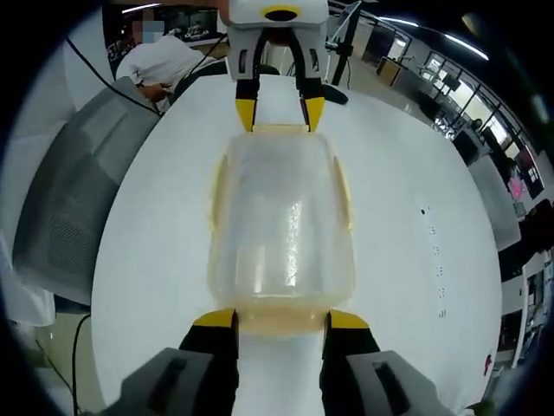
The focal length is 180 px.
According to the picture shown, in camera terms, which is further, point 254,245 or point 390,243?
point 390,243

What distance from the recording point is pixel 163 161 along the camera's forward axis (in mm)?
267

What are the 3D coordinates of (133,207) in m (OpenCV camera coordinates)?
(-0.230, -0.022, 0.224)

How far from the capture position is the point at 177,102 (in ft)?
1.18

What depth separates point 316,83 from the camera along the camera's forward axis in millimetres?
144

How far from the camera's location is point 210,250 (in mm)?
210

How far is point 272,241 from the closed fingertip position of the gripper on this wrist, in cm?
6.9

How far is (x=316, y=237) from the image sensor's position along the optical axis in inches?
7.44

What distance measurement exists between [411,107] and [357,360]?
13.541ft

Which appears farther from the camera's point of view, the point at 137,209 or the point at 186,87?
the point at 186,87

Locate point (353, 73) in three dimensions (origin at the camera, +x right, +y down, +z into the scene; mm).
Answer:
(1509, -2951, 2511)

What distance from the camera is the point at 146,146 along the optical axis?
281 millimetres

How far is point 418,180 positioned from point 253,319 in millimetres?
433

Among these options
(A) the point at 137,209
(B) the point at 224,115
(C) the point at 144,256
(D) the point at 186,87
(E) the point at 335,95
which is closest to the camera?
(C) the point at 144,256

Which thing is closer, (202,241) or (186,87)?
(202,241)

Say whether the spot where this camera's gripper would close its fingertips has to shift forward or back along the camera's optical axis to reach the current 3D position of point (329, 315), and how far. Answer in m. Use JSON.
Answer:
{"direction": "back", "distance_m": 0.031}

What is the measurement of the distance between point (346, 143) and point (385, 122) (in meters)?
0.24

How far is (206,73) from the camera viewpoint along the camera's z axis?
1.977ft

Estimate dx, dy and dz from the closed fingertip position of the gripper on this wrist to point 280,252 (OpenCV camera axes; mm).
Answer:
(-8, -24, 52)

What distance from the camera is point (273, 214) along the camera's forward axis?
200mm

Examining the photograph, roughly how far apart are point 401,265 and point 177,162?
0.40 meters

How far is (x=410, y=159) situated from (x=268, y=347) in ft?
1.61

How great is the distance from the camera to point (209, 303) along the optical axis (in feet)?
0.61

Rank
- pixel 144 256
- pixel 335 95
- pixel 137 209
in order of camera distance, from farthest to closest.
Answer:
pixel 335 95, pixel 137 209, pixel 144 256

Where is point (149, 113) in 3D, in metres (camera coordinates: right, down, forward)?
(-0.318, -0.265, 0.309)

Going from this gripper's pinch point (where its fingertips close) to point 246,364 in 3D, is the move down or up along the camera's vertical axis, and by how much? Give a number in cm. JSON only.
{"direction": "down", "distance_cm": 10.9}

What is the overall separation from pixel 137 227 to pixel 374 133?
0.53m
